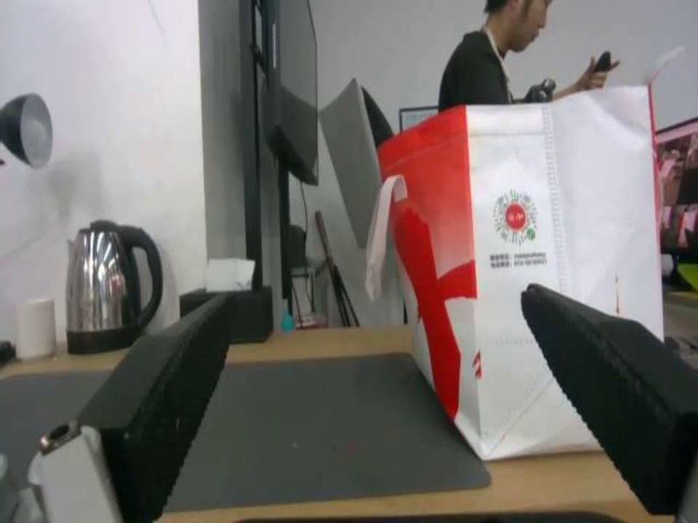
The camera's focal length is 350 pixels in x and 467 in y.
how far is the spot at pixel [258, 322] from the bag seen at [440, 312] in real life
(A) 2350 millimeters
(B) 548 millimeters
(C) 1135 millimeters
B
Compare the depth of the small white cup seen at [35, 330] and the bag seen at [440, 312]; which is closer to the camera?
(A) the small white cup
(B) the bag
B
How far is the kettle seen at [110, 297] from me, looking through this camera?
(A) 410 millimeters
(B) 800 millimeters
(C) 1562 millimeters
B
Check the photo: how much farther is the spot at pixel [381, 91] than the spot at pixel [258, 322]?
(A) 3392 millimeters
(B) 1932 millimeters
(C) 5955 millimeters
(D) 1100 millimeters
B
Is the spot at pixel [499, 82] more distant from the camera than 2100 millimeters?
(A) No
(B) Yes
A
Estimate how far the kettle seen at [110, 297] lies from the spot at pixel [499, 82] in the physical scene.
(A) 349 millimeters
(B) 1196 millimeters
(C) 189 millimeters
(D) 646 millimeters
B
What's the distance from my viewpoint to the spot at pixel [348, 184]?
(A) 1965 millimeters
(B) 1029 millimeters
A
